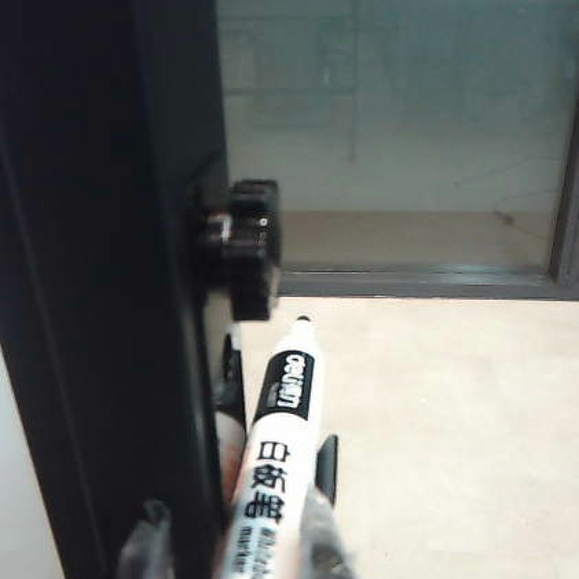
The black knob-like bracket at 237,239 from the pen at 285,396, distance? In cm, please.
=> 5.6
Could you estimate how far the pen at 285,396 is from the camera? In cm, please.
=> 13.6
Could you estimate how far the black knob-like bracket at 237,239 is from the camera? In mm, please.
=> 90
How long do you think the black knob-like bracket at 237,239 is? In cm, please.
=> 2.1
